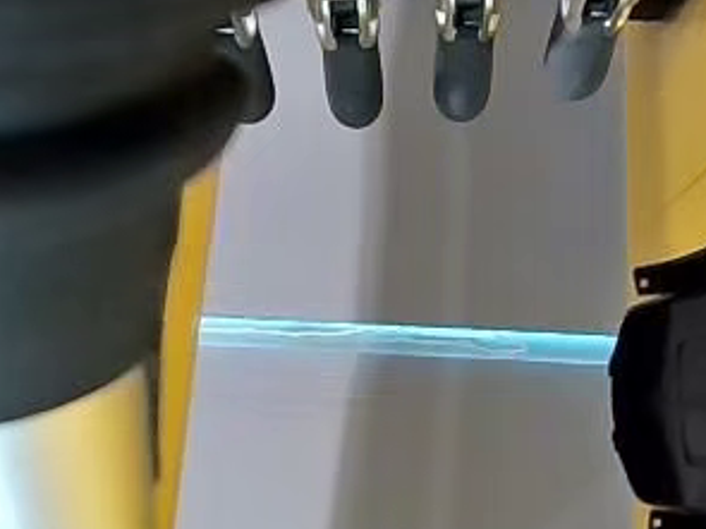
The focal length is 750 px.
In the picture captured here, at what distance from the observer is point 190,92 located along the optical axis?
0.062 m

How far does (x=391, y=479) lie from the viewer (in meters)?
0.756

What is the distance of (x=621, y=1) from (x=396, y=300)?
67.7 centimetres

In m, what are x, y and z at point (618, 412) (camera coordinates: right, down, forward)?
(0.166, 0.093, 0.460)

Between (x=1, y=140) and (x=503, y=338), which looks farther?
(x=503, y=338)

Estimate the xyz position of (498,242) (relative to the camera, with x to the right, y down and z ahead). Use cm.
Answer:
(16.0, -2.4, 81.2)

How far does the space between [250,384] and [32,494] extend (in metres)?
0.733

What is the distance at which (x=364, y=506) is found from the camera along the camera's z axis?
2.468ft

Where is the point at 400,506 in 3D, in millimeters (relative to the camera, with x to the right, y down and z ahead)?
(48, 237, 749)

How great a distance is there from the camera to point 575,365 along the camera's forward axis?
0.767 metres

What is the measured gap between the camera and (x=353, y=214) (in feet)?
2.754

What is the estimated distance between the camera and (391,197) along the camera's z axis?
840 mm

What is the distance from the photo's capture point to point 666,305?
0.408m

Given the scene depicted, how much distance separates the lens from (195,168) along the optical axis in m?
0.065

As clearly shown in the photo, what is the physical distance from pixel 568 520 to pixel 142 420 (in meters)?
0.732

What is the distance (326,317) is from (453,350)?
5.49 inches

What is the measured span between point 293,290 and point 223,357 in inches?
3.88

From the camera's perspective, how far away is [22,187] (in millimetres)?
57

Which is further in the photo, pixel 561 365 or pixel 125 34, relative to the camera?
pixel 561 365

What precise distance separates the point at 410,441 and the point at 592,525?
19.5 cm
